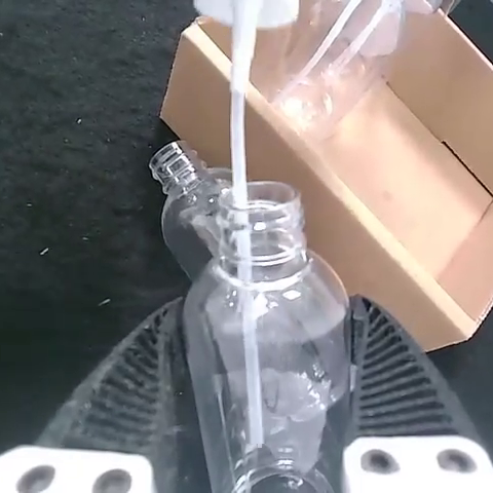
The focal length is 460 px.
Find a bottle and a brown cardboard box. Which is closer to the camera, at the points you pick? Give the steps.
Bottle: pixel (300, 303), depth: about 11.5 cm
Brown cardboard box: pixel (429, 190), depth: about 26.6 cm
Comparison: 11.5 < 26.6
Closer: bottle
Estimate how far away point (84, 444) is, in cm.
8.2
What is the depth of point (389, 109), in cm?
28.0
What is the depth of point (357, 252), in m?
0.18
